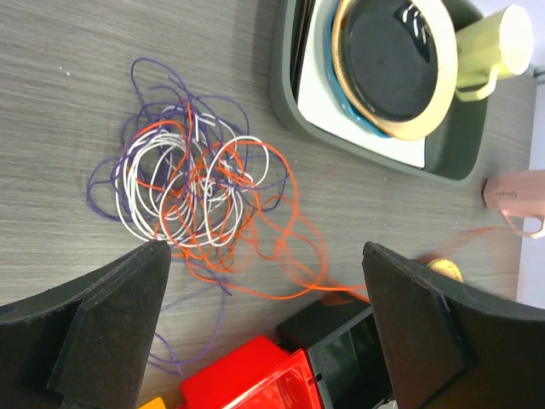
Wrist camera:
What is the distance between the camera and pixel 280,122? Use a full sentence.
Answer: The camera sees pixel 280,122 at a depth of 385 mm.
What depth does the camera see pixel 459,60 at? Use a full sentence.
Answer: Judging by eye, pixel 459,60 is 446 mm from the camera.
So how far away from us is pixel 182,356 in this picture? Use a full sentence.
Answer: The camera's distance to pixel 182,356 comes out to 341 mm.
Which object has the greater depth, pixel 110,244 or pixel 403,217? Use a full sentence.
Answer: From the camera's viewpoint, the farther of pixel 110,244 and pixel 403,217 is pixel 403,217.
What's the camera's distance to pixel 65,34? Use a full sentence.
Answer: The depth of pixel 65,34 is 279 mm.
